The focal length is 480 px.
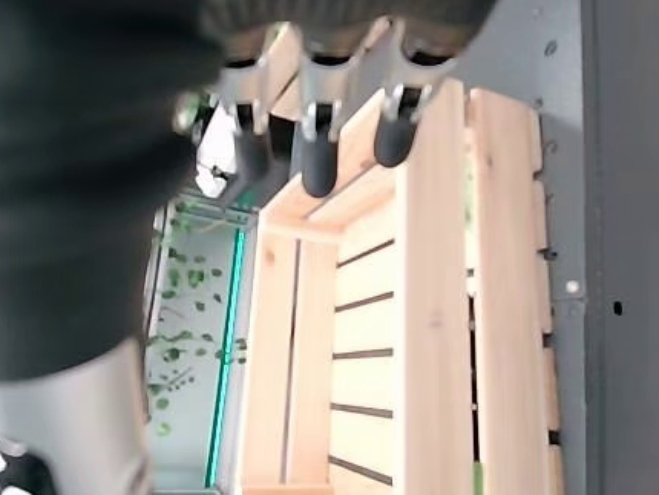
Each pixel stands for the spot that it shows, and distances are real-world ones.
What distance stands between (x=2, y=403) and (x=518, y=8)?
52.5cm

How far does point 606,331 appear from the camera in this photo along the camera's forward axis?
353 mm

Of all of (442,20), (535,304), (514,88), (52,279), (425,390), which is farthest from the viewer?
(514,88)

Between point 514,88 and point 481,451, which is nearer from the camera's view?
point 481,451

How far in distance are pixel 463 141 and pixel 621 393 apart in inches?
7.85

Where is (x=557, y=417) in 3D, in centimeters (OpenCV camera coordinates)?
(15.0, 11.5, 34.6)

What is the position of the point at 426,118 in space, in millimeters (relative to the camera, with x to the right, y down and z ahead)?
(65, -89, 363)

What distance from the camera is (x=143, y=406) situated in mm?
82

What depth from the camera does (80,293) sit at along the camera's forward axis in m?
0.059

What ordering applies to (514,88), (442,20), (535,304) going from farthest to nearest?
(514,88)
(535,304)
(442,20)

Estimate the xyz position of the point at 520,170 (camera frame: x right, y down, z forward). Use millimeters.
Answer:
(139, -55, 396)

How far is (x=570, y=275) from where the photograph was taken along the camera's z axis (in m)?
0.366

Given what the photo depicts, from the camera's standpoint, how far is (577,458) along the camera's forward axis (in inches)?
12.91

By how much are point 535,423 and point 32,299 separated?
34.7cm

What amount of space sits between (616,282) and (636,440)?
105 millimetres

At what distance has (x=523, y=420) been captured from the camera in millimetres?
333

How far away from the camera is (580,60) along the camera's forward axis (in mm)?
410

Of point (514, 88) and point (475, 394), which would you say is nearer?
point (475, 394)

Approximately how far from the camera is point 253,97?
155mm

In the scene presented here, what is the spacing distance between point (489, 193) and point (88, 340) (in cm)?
34.8

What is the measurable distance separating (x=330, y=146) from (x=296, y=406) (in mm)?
474

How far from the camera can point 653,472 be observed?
0.346 m

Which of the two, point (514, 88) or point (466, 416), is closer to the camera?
point (466, 416)
